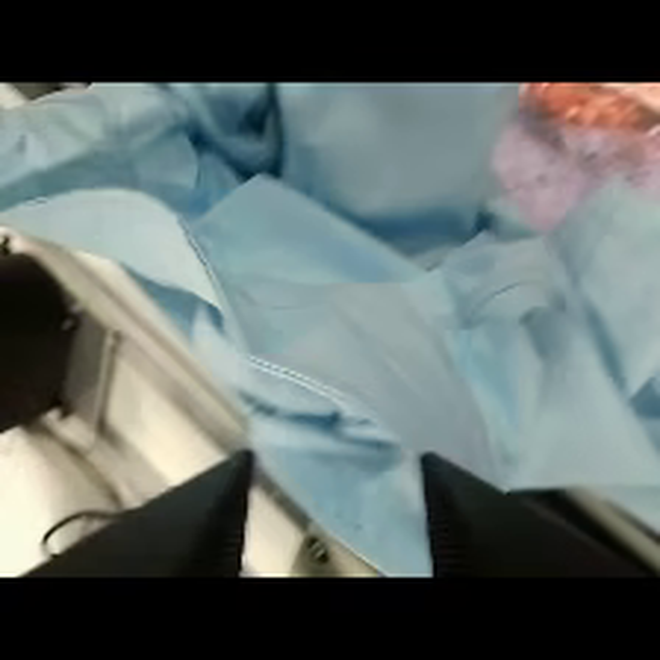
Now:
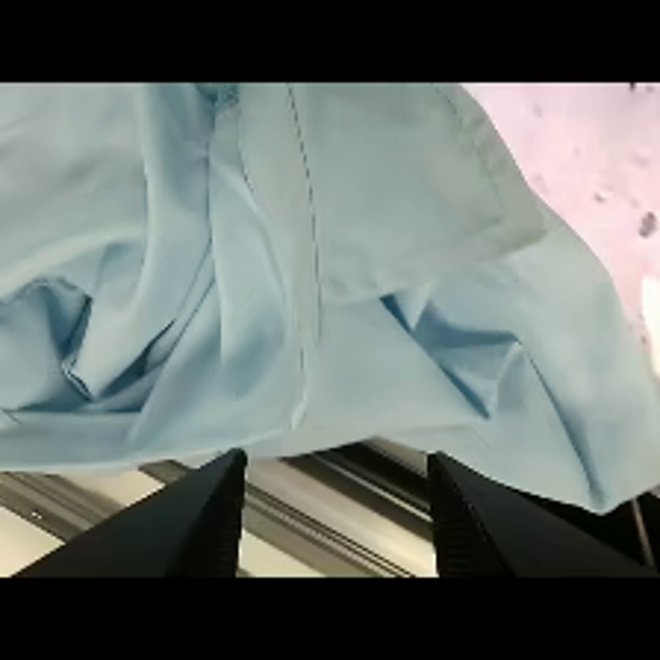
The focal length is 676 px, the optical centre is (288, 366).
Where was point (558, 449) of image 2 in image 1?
out of view
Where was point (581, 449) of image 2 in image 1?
out of view
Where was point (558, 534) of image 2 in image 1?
on the gripper
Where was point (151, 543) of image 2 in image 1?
on the gripper
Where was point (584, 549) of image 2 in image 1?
on the gripper
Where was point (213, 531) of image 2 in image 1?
on the gripper
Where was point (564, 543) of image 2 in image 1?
on the gripper
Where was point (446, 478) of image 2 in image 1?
on the gripper
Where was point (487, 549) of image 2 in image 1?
on the gripper
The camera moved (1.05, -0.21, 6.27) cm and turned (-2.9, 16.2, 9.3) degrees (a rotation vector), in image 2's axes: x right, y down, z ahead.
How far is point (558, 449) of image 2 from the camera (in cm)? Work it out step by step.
In image 1: out of view, so can't triangulate
Estimated depth: about 25.0 cm
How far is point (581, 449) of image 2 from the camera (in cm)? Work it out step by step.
In image 1: out of view, so can't triangulate
Estimated depth: about 24.8 cm
